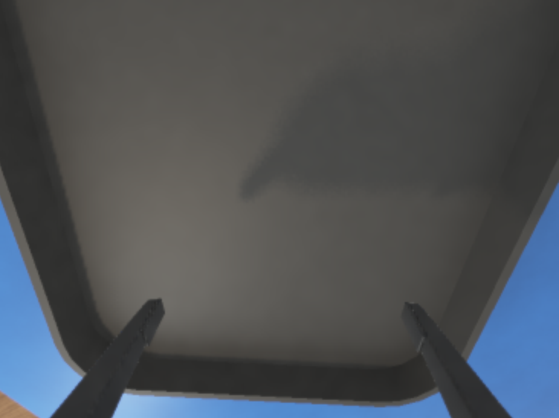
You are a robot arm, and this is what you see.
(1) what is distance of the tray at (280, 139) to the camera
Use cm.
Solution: 16.4 cm.
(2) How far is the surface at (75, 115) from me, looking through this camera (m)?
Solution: 0.158 m or so.
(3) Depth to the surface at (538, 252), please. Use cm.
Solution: Somewhere near 19.5 cm.
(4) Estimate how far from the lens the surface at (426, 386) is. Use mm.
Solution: That's 202 mm.
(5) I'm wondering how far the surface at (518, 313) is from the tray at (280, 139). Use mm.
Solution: The distance is about 222 mm.
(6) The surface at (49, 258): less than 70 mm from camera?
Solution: Nope
